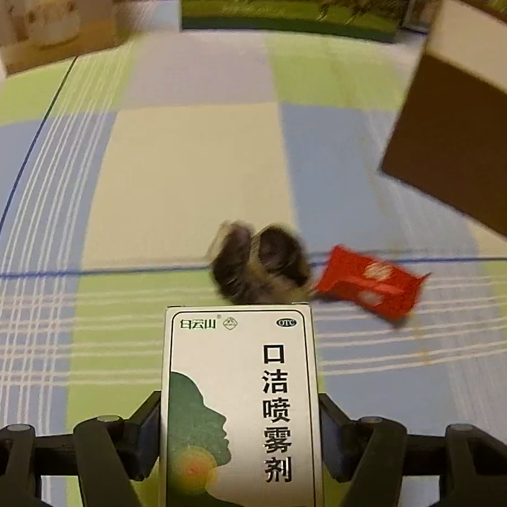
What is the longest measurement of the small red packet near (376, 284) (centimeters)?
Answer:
6.2
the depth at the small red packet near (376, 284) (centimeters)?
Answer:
23.5
